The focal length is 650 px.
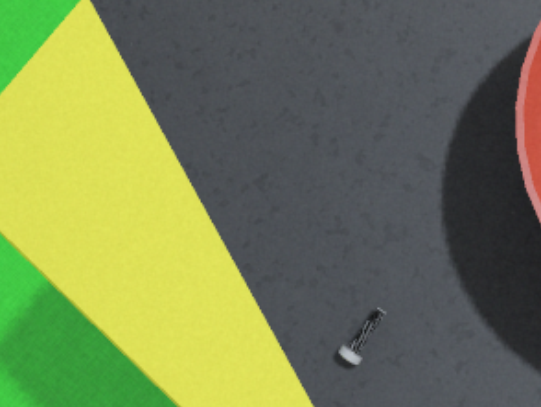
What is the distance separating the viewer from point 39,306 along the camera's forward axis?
1091mm

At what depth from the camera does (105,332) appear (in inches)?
13.76

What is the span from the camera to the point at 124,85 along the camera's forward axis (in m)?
0.38

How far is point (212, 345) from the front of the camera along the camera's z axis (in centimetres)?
32.9

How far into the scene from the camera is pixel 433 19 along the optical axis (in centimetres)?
33.3

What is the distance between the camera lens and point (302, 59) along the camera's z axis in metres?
0.35

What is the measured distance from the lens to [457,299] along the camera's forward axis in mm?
295

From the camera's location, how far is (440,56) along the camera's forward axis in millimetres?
327
